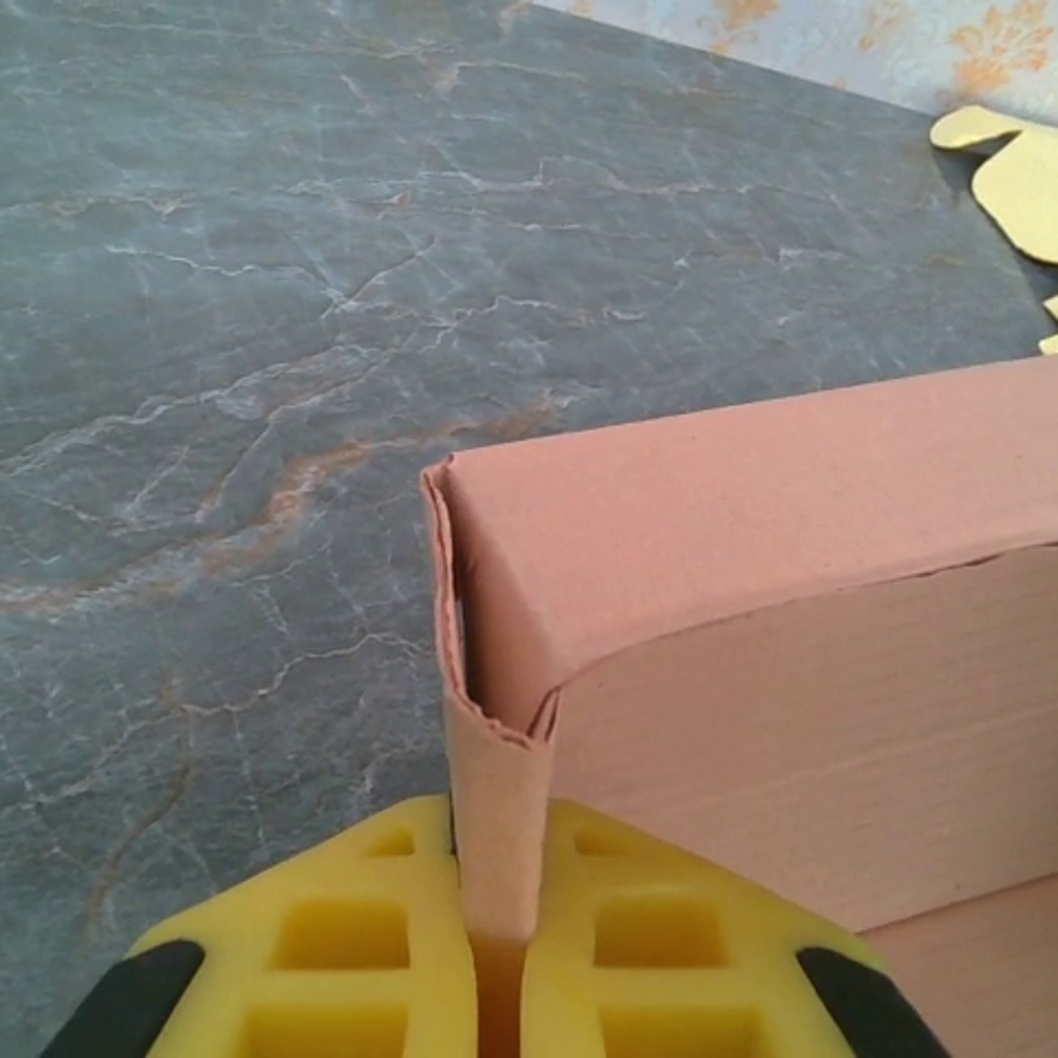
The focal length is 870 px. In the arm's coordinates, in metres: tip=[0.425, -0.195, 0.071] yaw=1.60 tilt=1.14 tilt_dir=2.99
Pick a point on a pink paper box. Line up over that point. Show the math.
Pink paper box: pixel (785, 508)
Where the gripper would land: (498, 851)
Offset right in the image ≈ 0.012 m
Offset up in the image ≈ 0.019 m
Image right, in the arm's axes = (cos(yaw), sin(yaw)) = (cos(1.60), sin(1.60)) = (-0.029, 1.000)
Image up, in the arm's axes = (-sin(yaw), cos(yaw)) = (-1.000, -0.029)
Move = offset right · image right + offset up · image up = 0.012 · (-0.029, 1.000) + 0.019 · (-1.000, -0.029) = (-0.019, 0.011) m
New position = tip + move = (0.425, -0.195) + (-0.019, 0.011) = (0.406, -0.184) m
Length of the move = √((-0.019)² + 0.011²) = 0.022 m
Lined up before the move (within 0.02 m)? 0.022 ≥ 0.02, so no
